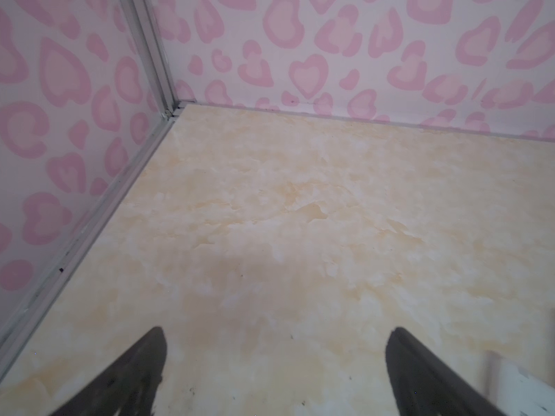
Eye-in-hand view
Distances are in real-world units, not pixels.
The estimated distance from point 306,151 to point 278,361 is 292 mm.
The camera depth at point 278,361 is 218 mm.
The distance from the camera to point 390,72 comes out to 420 mm.
